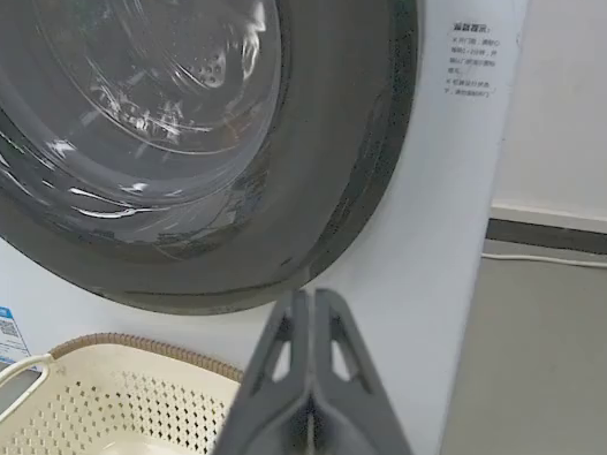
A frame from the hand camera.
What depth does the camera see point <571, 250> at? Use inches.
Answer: 38.9 in.
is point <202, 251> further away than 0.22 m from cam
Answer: Yes.
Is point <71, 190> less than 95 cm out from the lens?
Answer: Yes.
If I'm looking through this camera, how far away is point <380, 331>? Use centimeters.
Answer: 51.7 cm.
